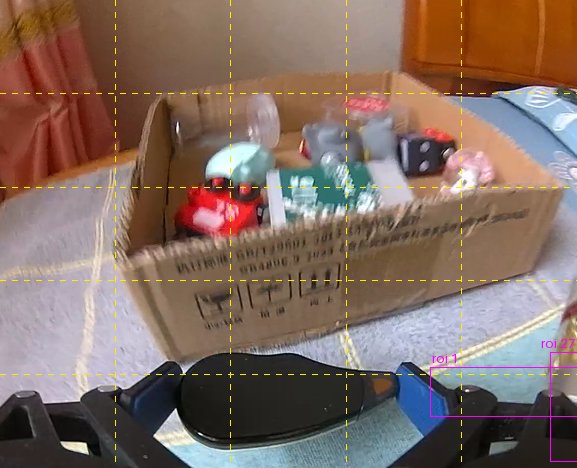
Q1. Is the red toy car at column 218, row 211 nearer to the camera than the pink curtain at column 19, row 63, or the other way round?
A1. the red toy car

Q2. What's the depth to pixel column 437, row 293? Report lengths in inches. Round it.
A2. approx. 8 inches

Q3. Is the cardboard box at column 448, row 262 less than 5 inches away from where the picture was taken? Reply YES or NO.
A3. NO

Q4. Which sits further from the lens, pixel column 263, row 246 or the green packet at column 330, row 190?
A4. the green packet at column 330, row 190

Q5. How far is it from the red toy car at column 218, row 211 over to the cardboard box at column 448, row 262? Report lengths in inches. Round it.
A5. approx. 5 inches

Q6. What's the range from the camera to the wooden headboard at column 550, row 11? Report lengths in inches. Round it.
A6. approx. 27 inches

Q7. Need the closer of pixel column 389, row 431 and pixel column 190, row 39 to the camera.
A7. pixel column 389, row 431

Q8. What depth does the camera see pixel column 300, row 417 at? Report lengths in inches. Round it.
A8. approx. 5 inches

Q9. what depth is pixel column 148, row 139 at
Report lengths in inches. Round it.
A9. approx. 10 inches

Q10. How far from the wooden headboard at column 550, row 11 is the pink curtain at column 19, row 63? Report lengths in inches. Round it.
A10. approx. 46 inches

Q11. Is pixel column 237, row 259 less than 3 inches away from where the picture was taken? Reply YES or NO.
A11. NO

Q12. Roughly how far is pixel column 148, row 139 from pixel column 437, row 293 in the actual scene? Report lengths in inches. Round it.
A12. approx. 9 inches

